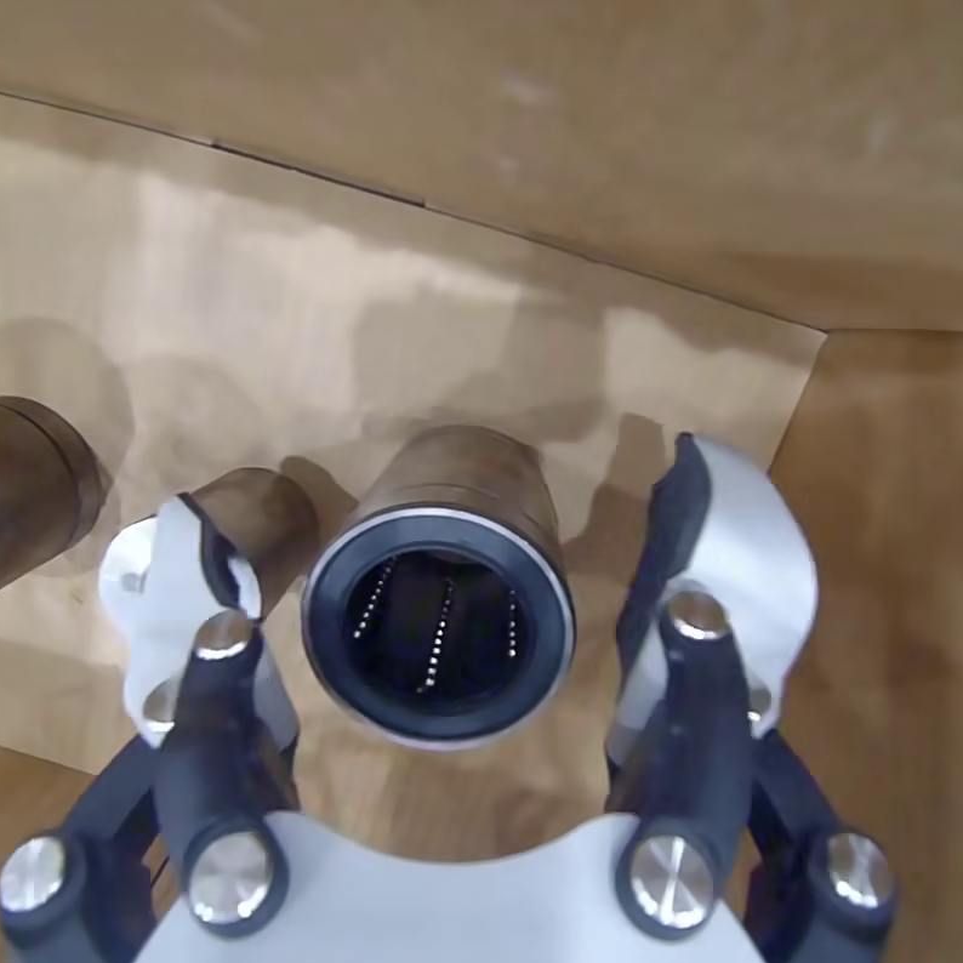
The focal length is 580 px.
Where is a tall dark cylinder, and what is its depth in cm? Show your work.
Location: (443, 523)
Opposite edges: (302, 614), (561, 566)
Size in pixels = √((561 − 302)² + (614 − 566)²) = 263 px
True size ≈ 4.7 cm
Distance from the camera = focal length × true size / size in pixels = 580 × 4.7 / 263 = 10.4 cm
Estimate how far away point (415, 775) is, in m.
0.199
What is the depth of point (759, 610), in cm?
8.0
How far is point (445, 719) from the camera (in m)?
0.110
